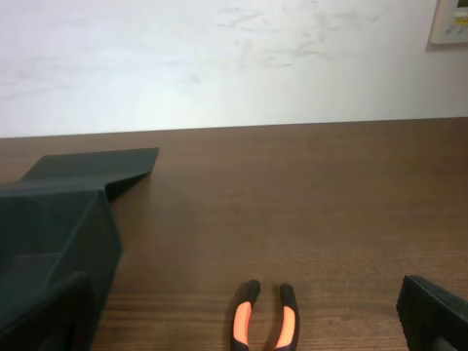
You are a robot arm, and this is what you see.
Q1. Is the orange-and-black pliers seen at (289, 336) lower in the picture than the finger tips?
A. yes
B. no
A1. A

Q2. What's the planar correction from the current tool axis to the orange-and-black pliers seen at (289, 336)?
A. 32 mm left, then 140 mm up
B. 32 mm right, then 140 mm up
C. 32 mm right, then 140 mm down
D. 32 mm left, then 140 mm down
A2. C

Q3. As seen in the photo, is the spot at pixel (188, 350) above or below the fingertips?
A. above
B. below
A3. B

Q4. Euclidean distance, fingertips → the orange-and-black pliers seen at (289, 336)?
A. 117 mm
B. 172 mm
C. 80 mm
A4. B

